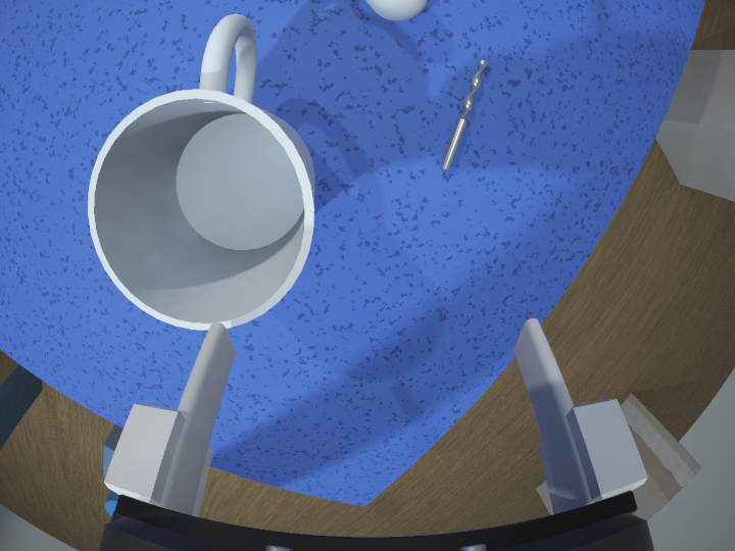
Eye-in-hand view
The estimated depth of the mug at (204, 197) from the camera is seventeen centimetres.
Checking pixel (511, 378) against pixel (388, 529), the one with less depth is pixel (511, 378).
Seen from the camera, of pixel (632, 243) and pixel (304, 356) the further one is pixel (632, 243).
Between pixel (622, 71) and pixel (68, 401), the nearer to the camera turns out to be pixel (622, 71).
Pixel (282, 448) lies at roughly twenty-six centimetres from the camera.
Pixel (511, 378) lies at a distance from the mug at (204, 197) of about one hundred thirty-seven centimetres.
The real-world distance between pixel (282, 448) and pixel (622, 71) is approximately forty-one centimetres.
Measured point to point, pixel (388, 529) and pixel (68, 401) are one hundred eighty-seven centimetres apart.
